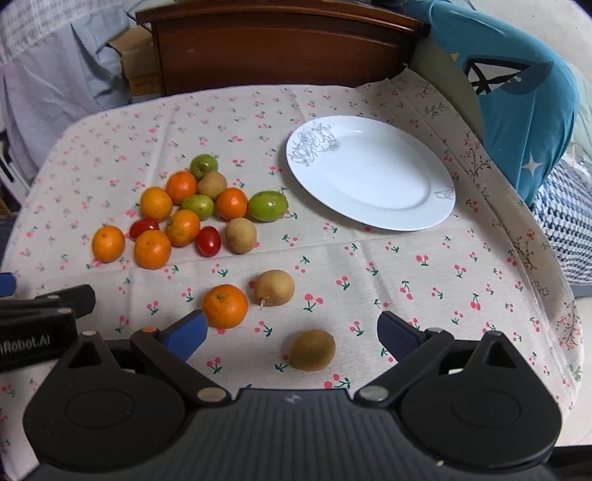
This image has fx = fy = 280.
What's the camera's distance to the brown fruit at pixel x=275, y=288? Answer in inches. Estimated at 8 inches.
Depth estimate for the spot at x=225, y=339, please. Answer in inches. Estimated at 7 inches.
I need to know: is the empty white plate at pixel x=370, y=174 nearer the camera than the spot at x=191, y=46 is? Write 1 for yes and 0 for no. 1
what is distance of the cherry-print cloth at pixel x=407, y=281 to the camera
Answer in inches. 9 inches, roughly.
